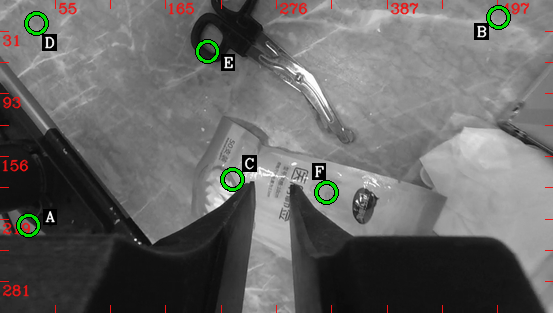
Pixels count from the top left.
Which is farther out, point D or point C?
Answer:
point D
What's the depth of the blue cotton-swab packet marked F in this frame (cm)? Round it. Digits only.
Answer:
19
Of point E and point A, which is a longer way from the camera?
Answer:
point A
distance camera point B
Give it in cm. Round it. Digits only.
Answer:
16
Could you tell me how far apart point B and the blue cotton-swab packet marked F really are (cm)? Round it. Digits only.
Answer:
14
